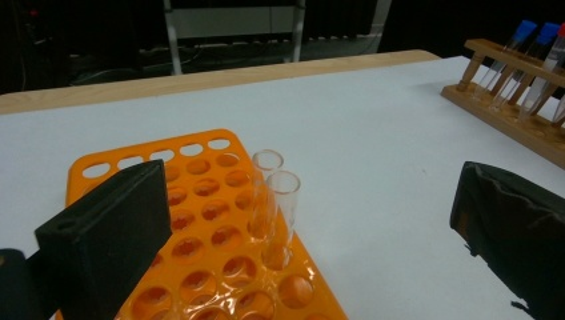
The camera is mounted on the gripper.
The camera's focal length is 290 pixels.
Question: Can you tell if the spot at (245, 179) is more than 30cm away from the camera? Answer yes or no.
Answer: No

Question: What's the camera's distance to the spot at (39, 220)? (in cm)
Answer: Maybe 22cm.

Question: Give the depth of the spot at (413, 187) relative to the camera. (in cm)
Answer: About 29cm.

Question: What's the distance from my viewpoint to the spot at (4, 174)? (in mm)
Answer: I'd estimate 256mm.

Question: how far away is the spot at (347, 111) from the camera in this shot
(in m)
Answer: Around 0.39m.

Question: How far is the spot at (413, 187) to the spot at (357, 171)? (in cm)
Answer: I get 6cm.

